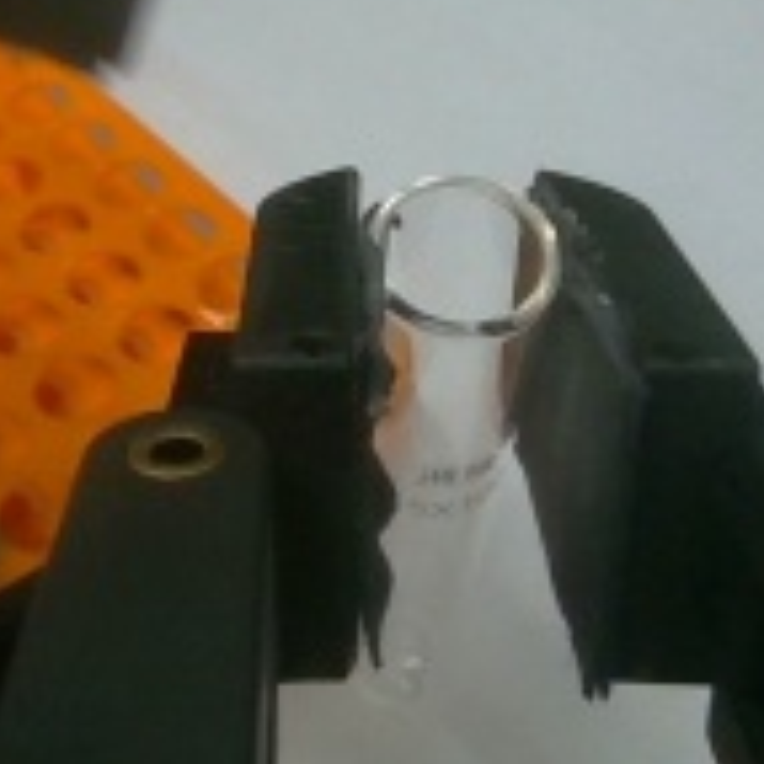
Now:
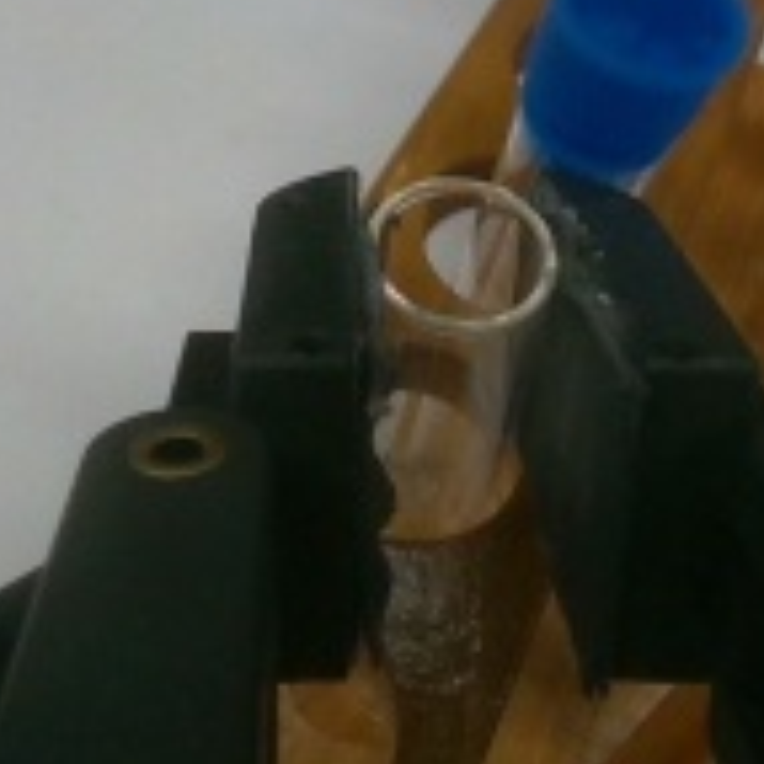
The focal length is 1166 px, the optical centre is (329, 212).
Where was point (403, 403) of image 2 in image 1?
moved
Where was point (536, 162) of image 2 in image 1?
on the gripper
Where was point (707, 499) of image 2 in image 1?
on the gripper
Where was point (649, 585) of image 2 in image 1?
on the gripper
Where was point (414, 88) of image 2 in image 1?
out of view
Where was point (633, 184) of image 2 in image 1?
on the gripper
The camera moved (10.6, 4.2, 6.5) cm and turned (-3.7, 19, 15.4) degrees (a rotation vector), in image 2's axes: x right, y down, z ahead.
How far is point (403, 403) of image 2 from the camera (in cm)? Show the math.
Match in image 1: it moved, so can't triangulate
Depth ≈ 8.6 cm
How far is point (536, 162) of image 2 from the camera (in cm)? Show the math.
Match in image 1: it moves with the camera, so can't triangulate
Depth ≈ 9.0 cm
